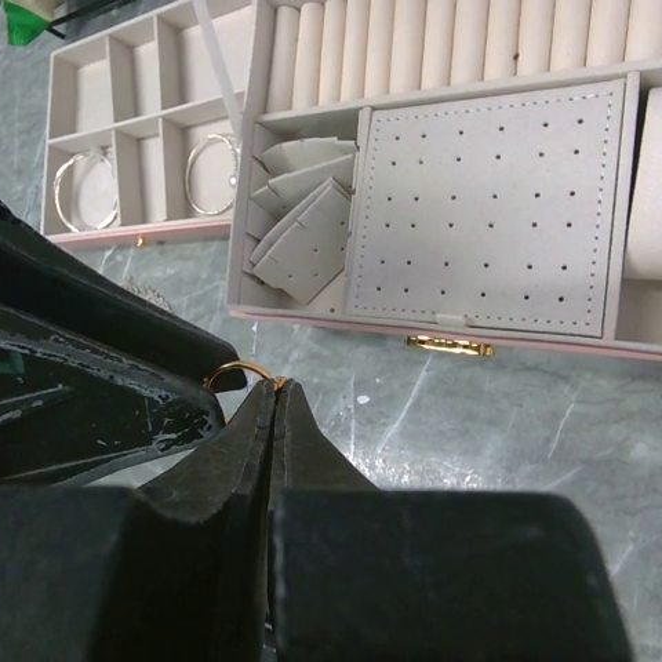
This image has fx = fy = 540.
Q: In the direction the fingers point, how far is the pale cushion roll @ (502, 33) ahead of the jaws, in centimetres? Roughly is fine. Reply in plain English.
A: The forward distance from the fingertips along the approach axis to the pale cushion roll @ (502, 33) is 16 centimetres.
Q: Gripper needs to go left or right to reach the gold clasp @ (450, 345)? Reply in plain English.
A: In this image, the gold clasp @ (450, 345) sits on the gripper's right.
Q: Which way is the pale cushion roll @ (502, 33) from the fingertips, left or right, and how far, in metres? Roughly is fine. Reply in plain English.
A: Measured left/right from the fingertips, the pale cushion roll @ (502, 33) sits 0.09 metres right.
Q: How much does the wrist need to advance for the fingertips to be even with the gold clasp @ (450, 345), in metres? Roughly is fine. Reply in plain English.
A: The approach-axis offset between the TCP and the gold clasp @ (450, 345) is 0.06 metres.
